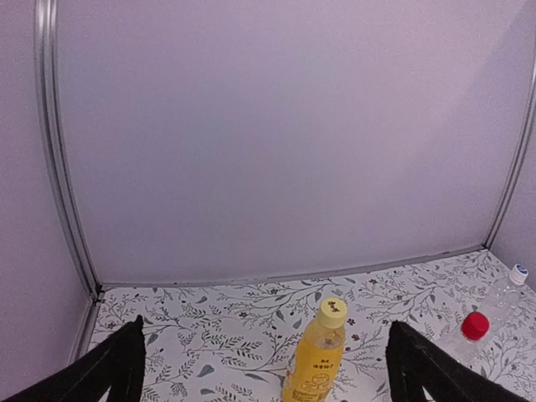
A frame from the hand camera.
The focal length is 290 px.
Should a hand pushing the red cap at (x=475, y=326) toward the gripper rest on its left side, camera's view?
=> no
Measuring horizontal pixel position from the image's left edge, is the red cap at (x=475, y=326) nearer to that edge than the yellow bottle at (x=311, y=373)?
=> no
